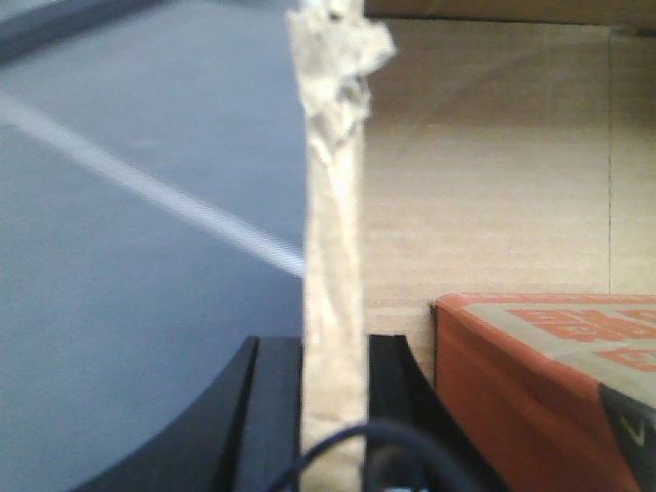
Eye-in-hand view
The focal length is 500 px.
Q1. What is the range offset of the orange-sided printed carton at (543, 379) behind the surface at (442, 412)? [metres]
A1. The extra depth of the orange-sided printed carton at (543, 379) over the surface at (442, 412) is 0.064 meters.

Q2. Verify: the surface at (396, 31) has smaller depth from the camera than the surface at (87, 411).
A2. yes

Q3. In this picture, how far from the camera is the surface at (278, 417)? [metres]
A3. Along the camera's viewing axis, the surface at (278, 417) is 0.086 meters out.

Q4. How far apart are the surface at (604, 26) and the orange-sided printed carton at (543, 379) in real space, point to point? [metres]
A4. A string stretched from the surface at (604, 26) to the orange-sided printed carton at (543, 379) would measure 0.221 meters.

Q5. Is the surface at (604, 26) less than 0.65 meters away from where the picture was taken?
A5. yes

Q6. Where along the depth axis is the surface at (331, 70), counting from the camera? [metres]
A6. The surface at (331, 70) is at a depth of 0.084 meters.

Q7. Would the surface at (494, 452) be more than 0.3 meters from the camera in this shot?
A7. no

Q8. What's the as-the-crow-flies distance from the surface at (87, 411) to the surface at (278, 417)? [metres]
A8. The vector from the surface at (87, 411) to the surface at (278, 417) has a length of 0.465 meters.

